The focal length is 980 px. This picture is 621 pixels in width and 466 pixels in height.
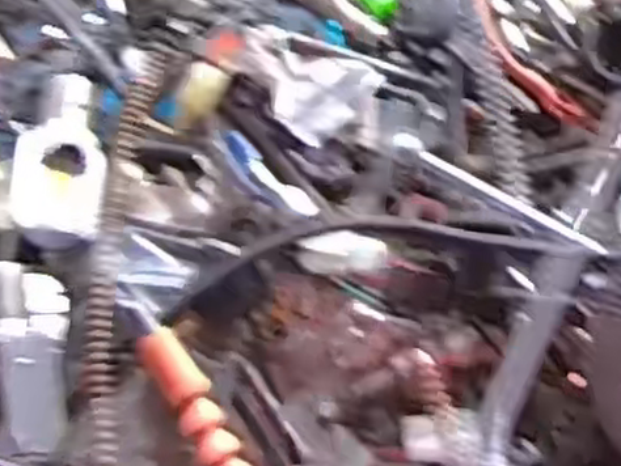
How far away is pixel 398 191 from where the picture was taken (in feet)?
1.375

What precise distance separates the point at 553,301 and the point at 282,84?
145 mm

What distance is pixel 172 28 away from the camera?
449mm

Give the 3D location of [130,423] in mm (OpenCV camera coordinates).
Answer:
(-67, 71, 387)

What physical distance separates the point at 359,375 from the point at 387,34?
15.3 cm

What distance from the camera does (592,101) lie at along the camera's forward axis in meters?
0.418

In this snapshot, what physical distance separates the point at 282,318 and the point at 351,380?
0.039 m

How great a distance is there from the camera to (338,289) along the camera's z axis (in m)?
0.413

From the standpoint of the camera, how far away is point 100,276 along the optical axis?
39.6 centimetres

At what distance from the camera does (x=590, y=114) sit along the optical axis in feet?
1.357

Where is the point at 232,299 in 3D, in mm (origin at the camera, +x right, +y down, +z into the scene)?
(-30, 25, 393)

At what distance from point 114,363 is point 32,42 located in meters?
0.166

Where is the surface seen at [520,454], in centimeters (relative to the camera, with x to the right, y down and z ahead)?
(8.2, 8.6, 38.3)

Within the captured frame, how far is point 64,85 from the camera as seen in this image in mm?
421

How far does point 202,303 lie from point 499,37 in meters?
0.170

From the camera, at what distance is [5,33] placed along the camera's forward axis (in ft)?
1.508

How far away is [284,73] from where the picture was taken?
42.2 centimetres
